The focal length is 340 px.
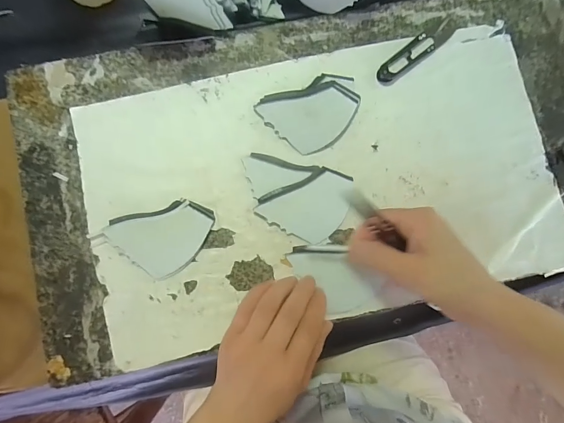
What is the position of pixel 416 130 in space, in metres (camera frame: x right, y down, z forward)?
(0.136, -0.082, 0.350)

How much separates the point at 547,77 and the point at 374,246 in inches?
11.02

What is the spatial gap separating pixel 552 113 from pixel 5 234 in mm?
571

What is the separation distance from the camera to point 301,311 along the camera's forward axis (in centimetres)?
28.8

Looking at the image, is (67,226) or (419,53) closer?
(67,226)

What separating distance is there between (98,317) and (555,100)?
50.2cm

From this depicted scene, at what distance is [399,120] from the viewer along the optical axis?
0.35 m

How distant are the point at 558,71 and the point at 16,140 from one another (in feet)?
1.81

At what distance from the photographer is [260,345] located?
269 mm

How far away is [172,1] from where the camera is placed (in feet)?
1.10

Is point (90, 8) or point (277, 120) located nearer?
point (277, 120)

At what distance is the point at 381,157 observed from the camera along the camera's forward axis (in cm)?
34.1

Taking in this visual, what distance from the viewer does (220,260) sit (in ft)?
1.06

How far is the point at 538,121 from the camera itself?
0.36 m

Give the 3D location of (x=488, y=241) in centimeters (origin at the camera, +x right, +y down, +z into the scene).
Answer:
(20.2, 3.0, 34.0)

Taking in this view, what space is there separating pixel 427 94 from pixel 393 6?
0.330ft

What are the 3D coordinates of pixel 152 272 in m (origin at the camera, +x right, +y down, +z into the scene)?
(-0.119, 0.056, 0.314)

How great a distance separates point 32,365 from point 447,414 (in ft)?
1.51

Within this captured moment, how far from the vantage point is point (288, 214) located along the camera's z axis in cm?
32.4

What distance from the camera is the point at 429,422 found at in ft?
1.19
